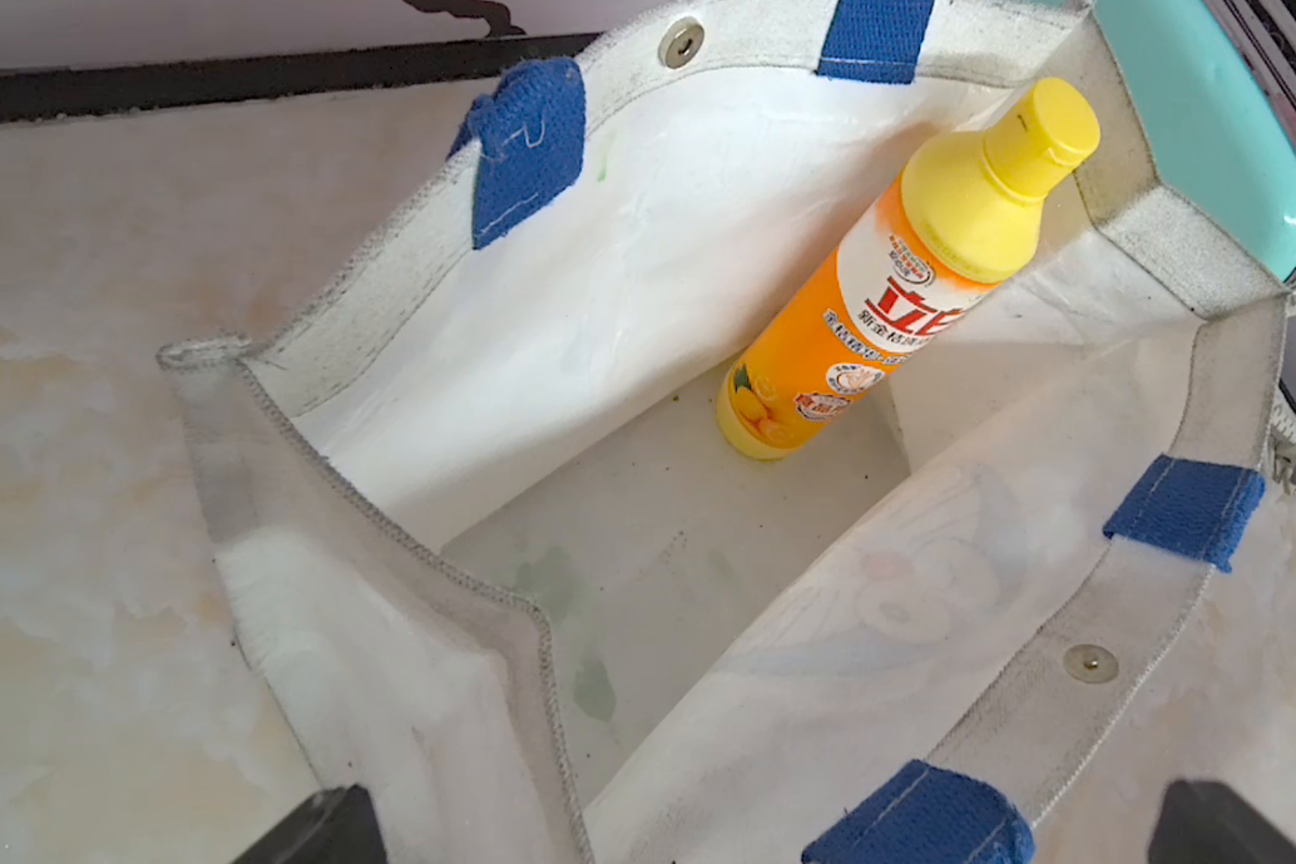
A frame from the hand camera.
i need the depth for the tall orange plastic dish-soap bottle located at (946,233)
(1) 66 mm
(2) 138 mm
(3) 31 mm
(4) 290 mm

4

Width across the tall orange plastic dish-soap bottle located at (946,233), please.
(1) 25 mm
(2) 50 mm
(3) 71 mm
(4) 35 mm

2

